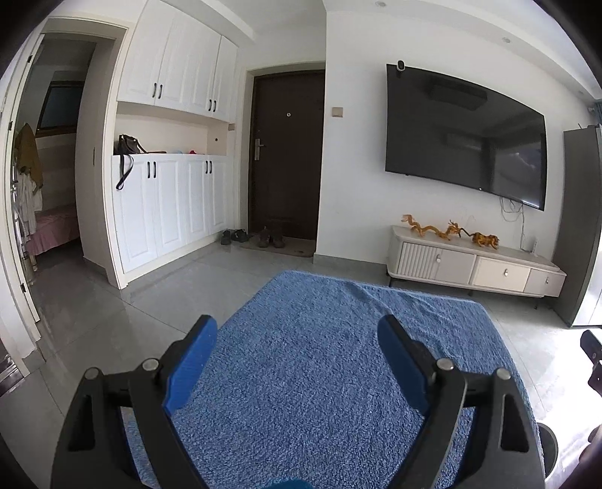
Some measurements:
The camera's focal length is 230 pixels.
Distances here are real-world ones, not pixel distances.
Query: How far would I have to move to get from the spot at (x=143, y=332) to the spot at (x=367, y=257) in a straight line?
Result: 1.65 meters
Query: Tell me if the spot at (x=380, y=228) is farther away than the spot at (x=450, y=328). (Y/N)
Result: Y
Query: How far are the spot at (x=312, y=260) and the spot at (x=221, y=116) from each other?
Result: 1.77 meters
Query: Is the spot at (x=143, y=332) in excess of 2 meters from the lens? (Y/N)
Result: N
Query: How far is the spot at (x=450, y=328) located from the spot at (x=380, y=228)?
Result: 1.35 meters
